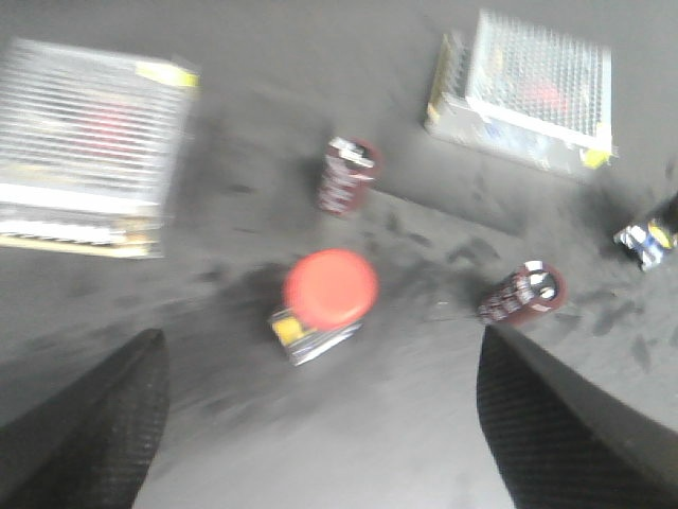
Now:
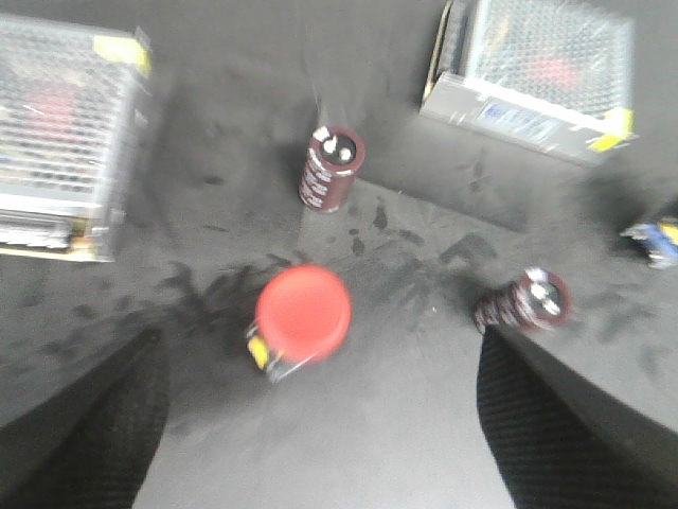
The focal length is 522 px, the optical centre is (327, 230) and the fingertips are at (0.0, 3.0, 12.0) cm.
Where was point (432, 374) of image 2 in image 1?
[442, 360]
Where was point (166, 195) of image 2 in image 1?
[201, 202]
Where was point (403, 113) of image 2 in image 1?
[410, 133]
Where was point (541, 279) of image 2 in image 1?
[539, 268]
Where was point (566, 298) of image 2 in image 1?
[561, 286]
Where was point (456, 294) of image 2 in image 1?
[461, 290]
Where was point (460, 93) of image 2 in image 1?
[464, 115]
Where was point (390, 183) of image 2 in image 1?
[400, 193]
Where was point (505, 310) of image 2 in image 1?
[506, 298]
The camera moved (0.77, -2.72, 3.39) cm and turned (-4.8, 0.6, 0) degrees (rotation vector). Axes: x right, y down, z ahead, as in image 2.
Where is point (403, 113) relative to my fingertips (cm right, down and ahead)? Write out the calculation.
Same point in image 1: (410, 133)
Lens distortion: small
With the camera's turn undone = (410, 133) rotated by (4.8, -0.6, 0) degrees = (406, 87)
Shift in y = 87 - 113 = -26 px
Pixels from centre = 87 - 230 = -143 px
Depth = (focal length * move down - pixels from centre * move ahead) / shift = (522 * (-2.72) - (-143) * 3.39) / (-26) = (-1419.84 - (-484.77)) / (-26) = -935.07 / (-26) = 36.0 cm
Right of the camera = (x - centre x) * depth / focal length = (403 - 327) * 36.0 / 522 = 5.2 cm
Down from the camera = (y - centre y) * depth / focal length = (113 - 230) * 36.0 / 522 = -8.1 cm
From the fingertips = (right, down, depth) - fingertips = (5.2, -8.1, 36.0) - (0.0, 3.0, 12.0) = (5.2, -11.1, 24.0) cm
Would the fingertips close on that exact spot? no
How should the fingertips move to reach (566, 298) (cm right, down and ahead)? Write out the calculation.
Same point in image 1: (561, 286)
Lens distortion: small
With the camera's turn undone = (561, 286) rotated by (4.8, -0.6, 0) degrees = (553, 242)
Shift in y = 242 - 298 = -56 px
Pixels from centre = 242 - 230 = 12 px
Depth = (focal length * move down - pixels from centre * move ahead) / shift = (522 * (-2.72) - 12 * 3.39) / (-56) = (-1419.84 - 40.68) / (-56) = -1460.52 / (-56) = 26.1 cm
Right of the camera: about 11.8 cm
Down from the camera: about 3.4 cm
From the fingertips = (right, down, depth) - fingertips = (11.8, 3.4, 26.1) - (0.0, 3.0, 12.0) = (11.8, 0.4, 14.1) cm
Would the fingertips close on that exact spot? no
